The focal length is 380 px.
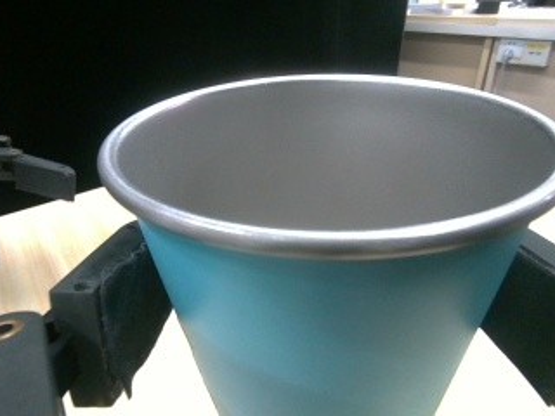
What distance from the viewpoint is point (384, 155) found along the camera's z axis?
0.105 metres

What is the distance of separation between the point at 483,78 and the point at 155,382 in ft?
5.226

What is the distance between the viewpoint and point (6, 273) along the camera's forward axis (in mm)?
309

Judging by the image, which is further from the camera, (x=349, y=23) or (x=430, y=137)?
(x=349, y=23)

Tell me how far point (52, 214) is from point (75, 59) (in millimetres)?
440

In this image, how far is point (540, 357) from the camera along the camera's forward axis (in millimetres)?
69

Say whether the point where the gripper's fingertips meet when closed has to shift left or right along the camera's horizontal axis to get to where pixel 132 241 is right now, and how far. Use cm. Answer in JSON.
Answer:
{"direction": "left", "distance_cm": 3.9}

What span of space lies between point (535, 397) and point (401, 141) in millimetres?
184

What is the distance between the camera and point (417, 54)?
162.3 centimetres

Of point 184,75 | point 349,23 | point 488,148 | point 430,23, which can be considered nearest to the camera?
point 488,148

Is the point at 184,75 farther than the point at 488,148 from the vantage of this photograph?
Yes

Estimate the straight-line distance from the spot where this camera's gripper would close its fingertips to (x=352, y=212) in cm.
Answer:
1.5

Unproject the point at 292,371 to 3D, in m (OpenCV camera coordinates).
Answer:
(0.002, 0.025, 0.058)

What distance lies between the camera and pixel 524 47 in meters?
1.286

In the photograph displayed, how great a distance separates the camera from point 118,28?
2.423ft

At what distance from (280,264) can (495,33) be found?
1644mm

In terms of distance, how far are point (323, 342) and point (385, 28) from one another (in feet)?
4.576

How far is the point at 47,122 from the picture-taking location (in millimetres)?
699

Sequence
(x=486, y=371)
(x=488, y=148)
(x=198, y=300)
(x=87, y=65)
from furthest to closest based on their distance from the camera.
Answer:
(x=87, y=65) → (x=486, y=371) → (x=488, y=148) → (x=198, y=300)

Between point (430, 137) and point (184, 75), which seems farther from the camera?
point (184, 75)

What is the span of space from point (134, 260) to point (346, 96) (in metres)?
0.070

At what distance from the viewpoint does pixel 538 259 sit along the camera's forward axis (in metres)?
0.069

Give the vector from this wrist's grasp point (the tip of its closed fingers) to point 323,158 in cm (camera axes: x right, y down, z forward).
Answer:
(0.3, -2.1, 0.2)

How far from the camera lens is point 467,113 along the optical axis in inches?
3.47

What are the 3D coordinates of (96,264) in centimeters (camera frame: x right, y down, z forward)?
(-3.2, 1.0, 6.7)

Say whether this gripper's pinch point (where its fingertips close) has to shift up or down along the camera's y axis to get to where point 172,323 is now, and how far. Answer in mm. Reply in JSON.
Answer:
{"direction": "down", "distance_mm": 71}

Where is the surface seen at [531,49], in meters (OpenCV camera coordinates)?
(0.875, -0.546, 1.272)
